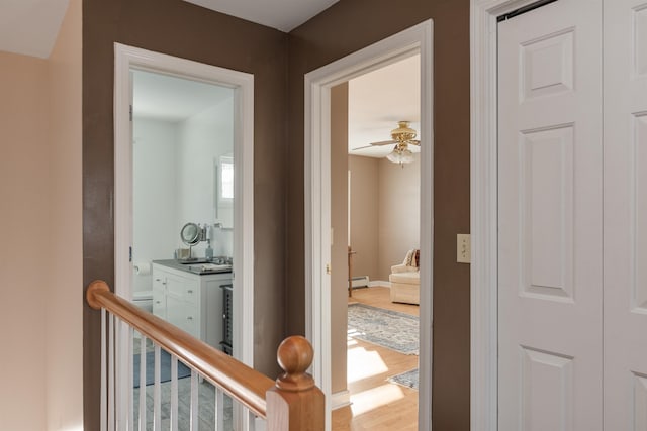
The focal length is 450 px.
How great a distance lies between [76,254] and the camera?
2.22m

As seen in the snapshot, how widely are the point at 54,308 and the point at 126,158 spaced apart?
1279mm

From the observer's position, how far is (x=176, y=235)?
19.2 feet

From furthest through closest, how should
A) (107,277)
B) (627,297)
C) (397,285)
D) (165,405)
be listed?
(397,285)
(165,405)
(107,277)
(627,297)

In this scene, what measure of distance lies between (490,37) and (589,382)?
1252mm

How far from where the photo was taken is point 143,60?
2275 mm

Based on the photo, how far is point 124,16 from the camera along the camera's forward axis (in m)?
2.24

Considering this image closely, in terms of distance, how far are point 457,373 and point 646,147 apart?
104 centimetres

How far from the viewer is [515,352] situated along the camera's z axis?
165 centimetres

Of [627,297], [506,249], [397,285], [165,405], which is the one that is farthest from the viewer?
[397,285]

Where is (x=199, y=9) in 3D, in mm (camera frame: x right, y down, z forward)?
(-675, -1124, 2473)

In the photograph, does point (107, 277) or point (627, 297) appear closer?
point (627, 297)

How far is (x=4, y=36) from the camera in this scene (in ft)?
8.91

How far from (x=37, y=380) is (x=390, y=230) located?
660 cm

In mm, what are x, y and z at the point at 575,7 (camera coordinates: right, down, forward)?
(832, -687, 1496)

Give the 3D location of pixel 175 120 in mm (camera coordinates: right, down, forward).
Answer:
(-1877, -1204, 5750)

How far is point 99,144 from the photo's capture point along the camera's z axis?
2145 millimetres

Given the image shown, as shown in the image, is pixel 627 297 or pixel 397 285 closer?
pixel 627 297

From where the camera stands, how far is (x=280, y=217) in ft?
9.13

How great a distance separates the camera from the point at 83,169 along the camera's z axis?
83.0 inches

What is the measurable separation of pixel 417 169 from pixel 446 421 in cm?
671

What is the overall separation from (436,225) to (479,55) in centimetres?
68

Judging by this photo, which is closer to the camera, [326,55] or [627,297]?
[627,297]
